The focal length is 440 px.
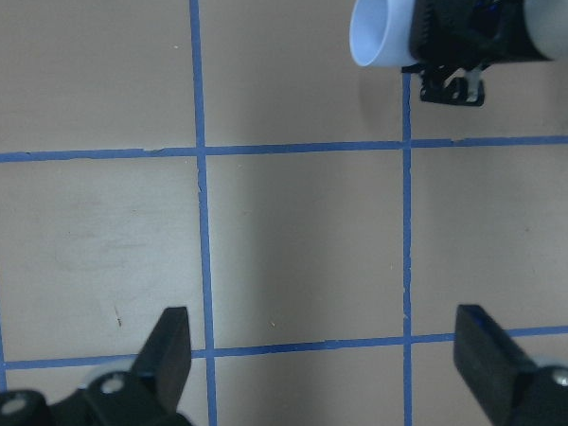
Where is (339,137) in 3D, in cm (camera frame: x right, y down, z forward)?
(6.4, -8.7, 50.9)

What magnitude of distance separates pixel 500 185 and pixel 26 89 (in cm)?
55.0

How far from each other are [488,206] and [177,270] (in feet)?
1.235

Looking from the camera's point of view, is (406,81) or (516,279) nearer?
(406,81)

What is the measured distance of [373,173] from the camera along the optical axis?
516 millimetres

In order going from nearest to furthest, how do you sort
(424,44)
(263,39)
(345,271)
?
(424,44)
(263,39)
(345,271)

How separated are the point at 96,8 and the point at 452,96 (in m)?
0.381

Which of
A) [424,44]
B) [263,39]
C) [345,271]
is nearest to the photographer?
[424,44]

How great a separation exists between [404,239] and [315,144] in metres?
0.156

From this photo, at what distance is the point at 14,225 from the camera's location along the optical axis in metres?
0.498

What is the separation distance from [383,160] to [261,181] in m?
0.144

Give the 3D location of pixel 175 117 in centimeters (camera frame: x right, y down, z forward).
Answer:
(-12.1, -10.6, 49.5)

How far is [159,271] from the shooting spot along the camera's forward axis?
514 mm

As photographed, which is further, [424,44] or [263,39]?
[263,39]

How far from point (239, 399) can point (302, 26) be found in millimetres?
442

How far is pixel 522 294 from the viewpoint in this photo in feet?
1.794

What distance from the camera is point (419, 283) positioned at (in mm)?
536

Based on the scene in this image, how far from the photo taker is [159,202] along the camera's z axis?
1.657 feet

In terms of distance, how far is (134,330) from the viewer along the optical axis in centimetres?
52.0

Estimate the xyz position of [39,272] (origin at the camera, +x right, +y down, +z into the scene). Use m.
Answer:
(-0.277, 0.067, 0.505)

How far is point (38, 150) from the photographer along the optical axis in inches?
19.30

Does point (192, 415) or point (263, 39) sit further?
point (192, 415)

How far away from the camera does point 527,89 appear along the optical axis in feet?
1.695
